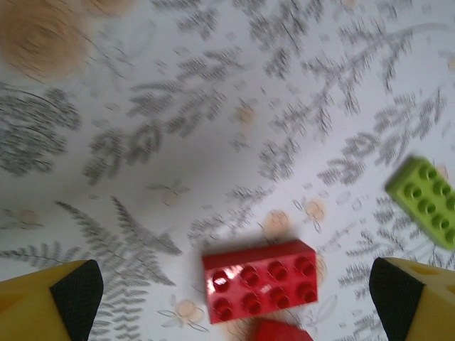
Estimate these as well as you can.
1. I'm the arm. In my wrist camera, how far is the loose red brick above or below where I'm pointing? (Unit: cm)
4.6cm down.
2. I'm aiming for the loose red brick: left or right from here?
Right.
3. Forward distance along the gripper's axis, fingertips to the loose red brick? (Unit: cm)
3.8cm.
